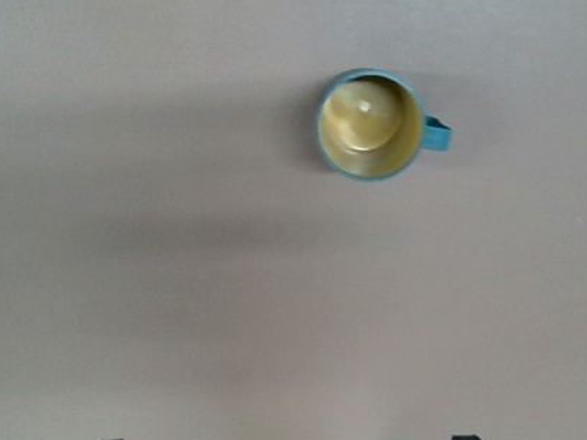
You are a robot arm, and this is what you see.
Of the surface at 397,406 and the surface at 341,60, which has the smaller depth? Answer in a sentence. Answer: Between the surface at 397,406 and the surface at 341,60, the one that comes first in depth is the surface at 341,60.
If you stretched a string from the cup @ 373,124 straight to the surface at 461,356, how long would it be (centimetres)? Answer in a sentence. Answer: A string stretched from the cup @ 373,124 to the surface at 461,356 would measure 27 centimetres.
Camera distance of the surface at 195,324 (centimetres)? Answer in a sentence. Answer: From the look of it, the surface at 195,324 is 58 centimetres from the camera.
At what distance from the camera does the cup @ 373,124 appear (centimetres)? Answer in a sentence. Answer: The distance from the camera to the cup @ 373,124 is 49 centimetres.
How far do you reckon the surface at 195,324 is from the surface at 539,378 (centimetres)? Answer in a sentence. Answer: The vector from the surface at 195,324 to the surface at 539,378 has a length of 37 centimetres.
